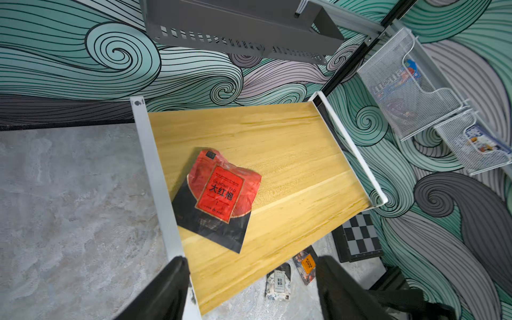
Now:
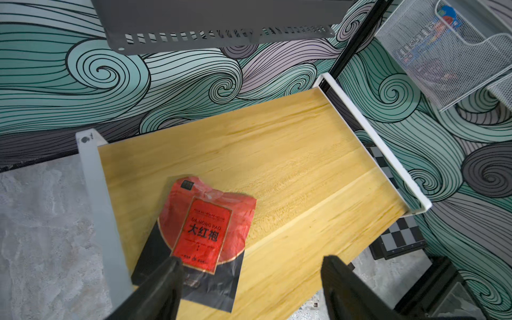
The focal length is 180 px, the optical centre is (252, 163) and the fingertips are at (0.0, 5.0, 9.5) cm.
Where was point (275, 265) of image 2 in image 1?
[273, 226]
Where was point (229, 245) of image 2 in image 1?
[241, 204]
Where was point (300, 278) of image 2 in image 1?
[290, 238]
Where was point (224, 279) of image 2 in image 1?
[235, 228]
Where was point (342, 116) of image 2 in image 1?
[329, 127]
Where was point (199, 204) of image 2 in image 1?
[219, 170]
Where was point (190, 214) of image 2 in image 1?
[212, 176]
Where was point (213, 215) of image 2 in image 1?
[230, 180]
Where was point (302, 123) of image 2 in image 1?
[298, 127]
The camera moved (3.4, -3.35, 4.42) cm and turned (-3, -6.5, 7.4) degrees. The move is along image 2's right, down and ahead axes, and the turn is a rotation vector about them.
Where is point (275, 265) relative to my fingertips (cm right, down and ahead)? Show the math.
In image 1: (273, 226)
Lens distortion: small
Corrected for the turn = (273, 226) rotated by (3, 6.5, -7.4) degrees = (301, 212)
Disparity in y = 212 - 265 = -53 px
Pixels from centre = 212 - 163 = 49 px
Depth = (focal length * move down - pixels from centre * move ahead) / disparity = (180 * (-3.35) - 49 * 4.42) / (-53) = (-603 - 216.58) / (-53) = -819.58 / (-53) = 15.5 cm
Right of the camera ~ 2.0 cm
Down from the camera ~ 8.3 cm
From the fingertips = (right, down, depth) - fingertips = (2.0, 8.3, 15.5) - (0.0, 5.0, 9.5) = (2.0, 3.3, 6.0) cm
Between the fingers? no
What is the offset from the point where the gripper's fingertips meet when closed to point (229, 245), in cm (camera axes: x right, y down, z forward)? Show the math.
In image 1: (241, 204)
Lens distortion: small
Corrected for the turn = (241, 204) rotated by (3, 6.5, -7.4) degrees = (266, 194)
Disparity in y = 194 - 245 = -51 px
Pixels from centre = 194 - 163 = 31 px
Depth = (focal length * move down - pixels from centre * move ahead) / disparity = (180 * (-3.35) - 31 * 4.42) / (-51) = (-603 - 137.02) / (-51) = -740.02 / (-51) = 14.5 cm
Right of the camera ~ -1.9 cm
Down from the camera ~ 6.2 cm
From the fingertips = (right, down, depth) - fingertips = (-1.9, 6.2, 14.5) - (0.0, 5.0, 9.5) = (-1.9, 1.2, 5.0) cm
Between the fingers? no
